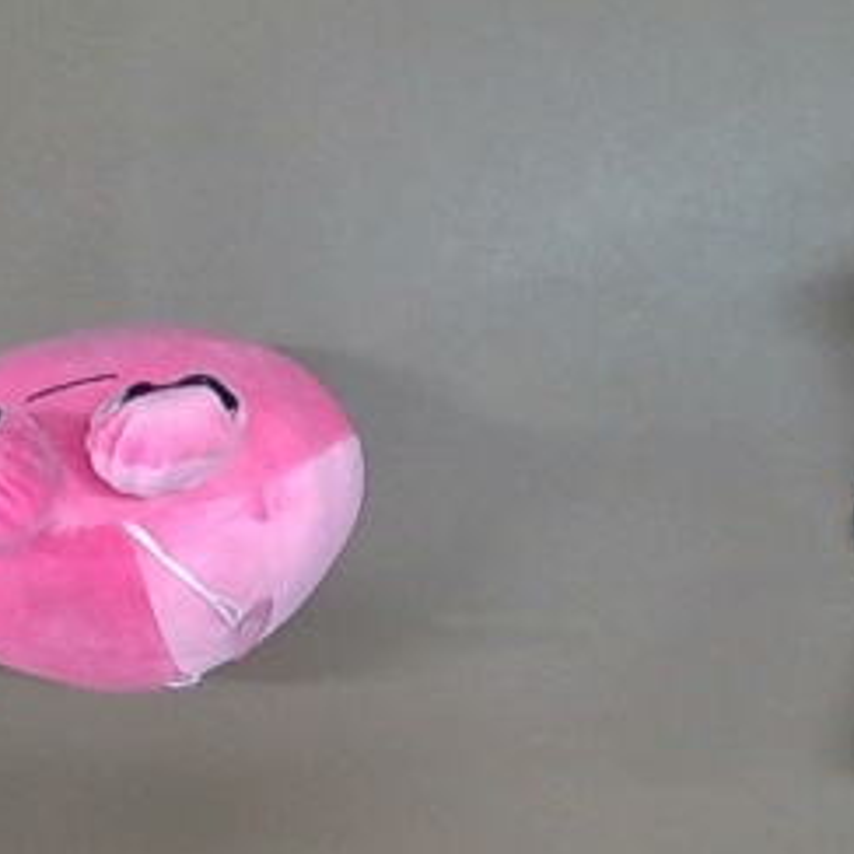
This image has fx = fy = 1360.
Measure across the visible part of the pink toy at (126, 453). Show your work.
True size ≈ 14.1 cm
Endpoints: (126, 327), (126, 687)
Apparent size = 687 - 327 = 360 px
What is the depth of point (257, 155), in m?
0.60
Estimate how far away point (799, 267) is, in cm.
60.4
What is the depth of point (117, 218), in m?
0.61
